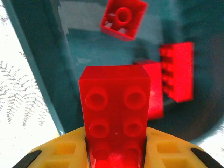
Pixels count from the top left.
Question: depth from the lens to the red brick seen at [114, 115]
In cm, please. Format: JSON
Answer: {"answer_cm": 6.7}

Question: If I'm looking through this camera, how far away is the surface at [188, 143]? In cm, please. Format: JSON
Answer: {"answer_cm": 6.7}

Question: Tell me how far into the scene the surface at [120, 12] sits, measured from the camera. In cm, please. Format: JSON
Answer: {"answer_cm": 11.8}

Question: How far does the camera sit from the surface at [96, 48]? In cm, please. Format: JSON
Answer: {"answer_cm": 16.0}

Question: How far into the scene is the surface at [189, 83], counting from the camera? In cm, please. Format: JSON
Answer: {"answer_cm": 15.1}

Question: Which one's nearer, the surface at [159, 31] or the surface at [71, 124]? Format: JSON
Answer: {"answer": "surface at [71, 124]"}

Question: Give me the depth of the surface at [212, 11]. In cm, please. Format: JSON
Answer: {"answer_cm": 12.0}

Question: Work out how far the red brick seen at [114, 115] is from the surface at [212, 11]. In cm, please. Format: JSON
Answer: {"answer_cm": 13.0}

